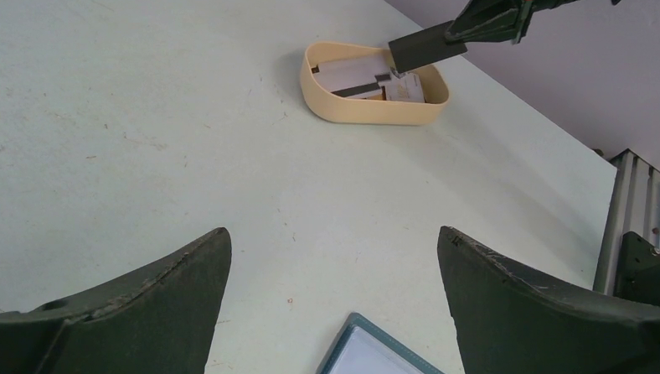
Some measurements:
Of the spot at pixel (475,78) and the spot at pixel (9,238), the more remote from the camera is the spot at pixel (475,78).
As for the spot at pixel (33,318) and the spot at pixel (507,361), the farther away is the spot at pixel (507,361).
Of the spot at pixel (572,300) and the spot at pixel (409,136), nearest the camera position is the spot at pixel (572,300).
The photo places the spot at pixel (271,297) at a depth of 0.293m.
